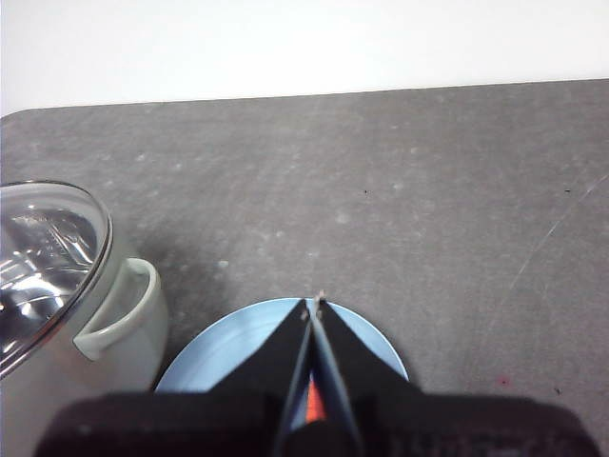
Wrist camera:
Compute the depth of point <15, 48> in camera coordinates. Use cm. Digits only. 82.6
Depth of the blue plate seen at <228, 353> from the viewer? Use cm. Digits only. 37.7
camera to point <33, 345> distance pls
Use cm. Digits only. 24.8
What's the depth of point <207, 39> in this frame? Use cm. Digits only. 74.4
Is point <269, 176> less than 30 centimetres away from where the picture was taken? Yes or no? No.
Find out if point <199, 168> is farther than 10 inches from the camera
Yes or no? Yes.
